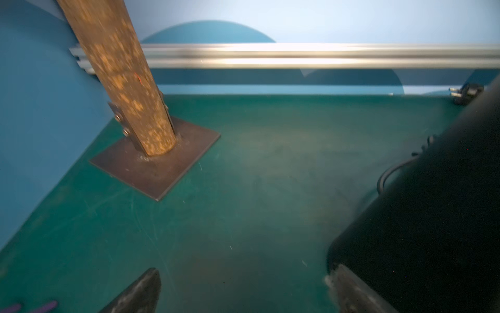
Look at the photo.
> Determine if the tree trunk seen at x=121, y=75 is positioned left of the end effector. Write 1 for yes and 0 for no.
1
> vertical gripper-frame offset to the tree trunk seen at x=121, y=75? Report lengths in inches. Roughly is fine. Spell it out.
up: three inches
> How far ahead of the fingertips, along the approach axis, is the tree trunk seen at x=121, y=75? Report lengths in inches. Roughly is fine. Spell it out.
five inches
